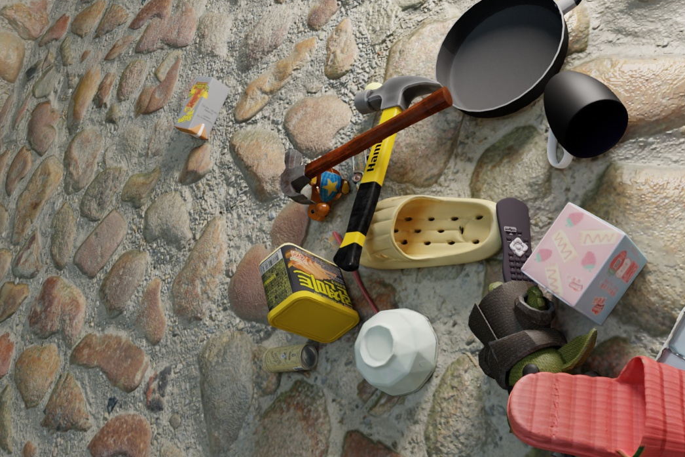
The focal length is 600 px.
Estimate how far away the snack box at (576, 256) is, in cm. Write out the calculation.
Endpoints: (545, 232), (626, 290)
Physical span ≈ 11.0 cm
Span in the image = √((626 − 545)² + (290 − 232)²) = 100 px
Distance from the camera = focal length × physical span / span in the image = 600 × 11.0 / 100 = 66.0 cm
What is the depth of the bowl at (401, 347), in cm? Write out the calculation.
Endpoints: (396, 308), (395, 396)
Physical span ≈ 11.6 cm
Span in the image = √((396 − 395)² + (396 − 308)²) = 88 px
Distance from the camera = focal length × physical span / span in the image = 600 × 11.6 / 88 = 79.1 cm
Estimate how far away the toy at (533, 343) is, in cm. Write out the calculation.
Endpoints: (478, 302), (574, 373)
Physical span ≈ 13.4 cm
Span in the image = √((574 − 478)² + (373 − 302)²) = 119 px
Distance from the camera = focal length × physical span / span in the image = 600 × 13.4 / 119 = 67.6 cm
